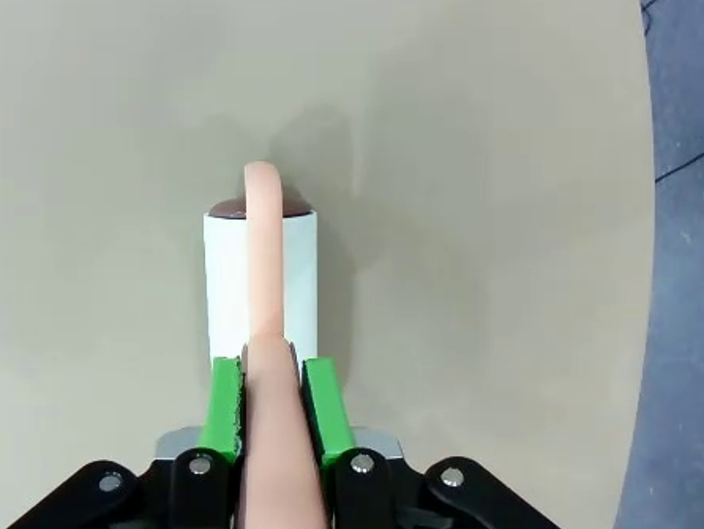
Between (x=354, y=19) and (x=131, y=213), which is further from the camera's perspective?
(x=131, y=213)

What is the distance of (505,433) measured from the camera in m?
0.255

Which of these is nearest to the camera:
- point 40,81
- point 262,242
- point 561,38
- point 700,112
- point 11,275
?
point 262,242

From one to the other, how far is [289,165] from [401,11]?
0.080 m

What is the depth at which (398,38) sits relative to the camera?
0.222 metres

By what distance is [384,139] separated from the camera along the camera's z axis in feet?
0.762

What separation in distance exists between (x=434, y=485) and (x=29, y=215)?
24.8 centimetres

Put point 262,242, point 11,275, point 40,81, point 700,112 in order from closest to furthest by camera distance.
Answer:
point 262,242 → point 40,81 → point 11,275 → point 700,112

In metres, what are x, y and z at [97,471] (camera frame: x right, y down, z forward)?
(-0.048, 0.040, 0.097)

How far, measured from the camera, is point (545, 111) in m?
0.222

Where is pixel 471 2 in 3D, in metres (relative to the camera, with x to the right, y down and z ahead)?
(0.051, -0.106, 0.215)

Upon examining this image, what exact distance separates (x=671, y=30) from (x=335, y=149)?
111.2 centimetres

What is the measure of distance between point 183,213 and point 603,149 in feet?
0.608

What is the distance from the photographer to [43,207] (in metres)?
0.258

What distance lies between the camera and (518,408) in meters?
0.252

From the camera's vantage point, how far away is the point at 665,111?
1.041m

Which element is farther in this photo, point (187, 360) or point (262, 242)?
point (187, 360)

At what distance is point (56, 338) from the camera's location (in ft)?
0.901

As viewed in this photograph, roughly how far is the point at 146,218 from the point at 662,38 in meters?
1.148

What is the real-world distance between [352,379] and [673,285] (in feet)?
3.623

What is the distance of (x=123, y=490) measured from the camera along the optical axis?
95 mm

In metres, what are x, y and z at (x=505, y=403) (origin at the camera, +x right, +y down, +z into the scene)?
(0.071, 0.063, 0.252)

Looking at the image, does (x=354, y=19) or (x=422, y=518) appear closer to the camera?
(x=422, y=518)
